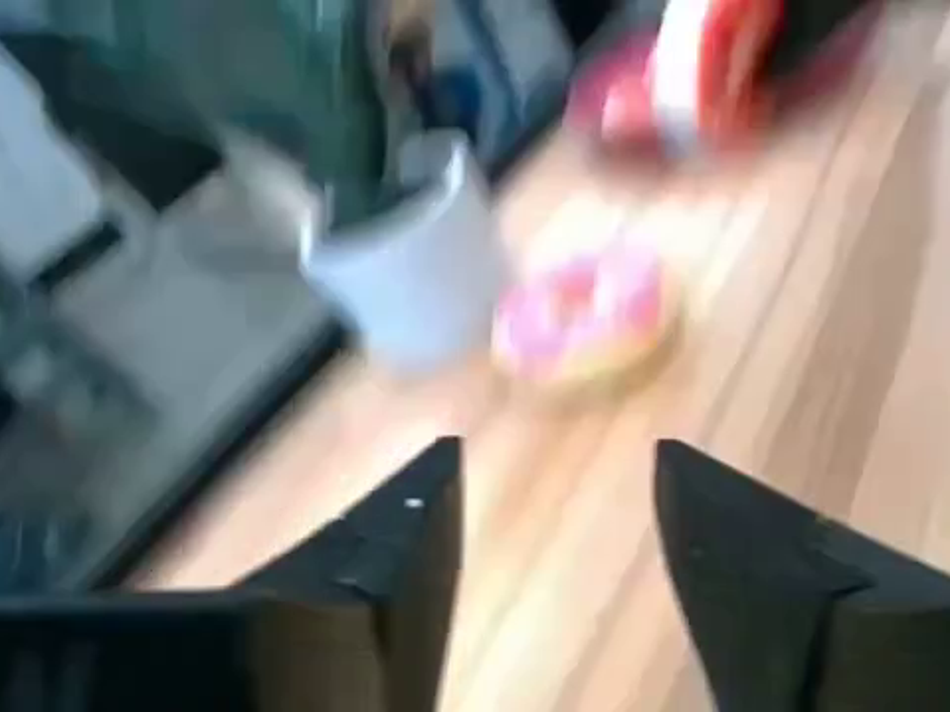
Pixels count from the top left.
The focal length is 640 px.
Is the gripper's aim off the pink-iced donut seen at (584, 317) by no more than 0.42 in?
no
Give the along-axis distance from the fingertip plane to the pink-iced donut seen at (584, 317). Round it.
6 in along the approach axis.
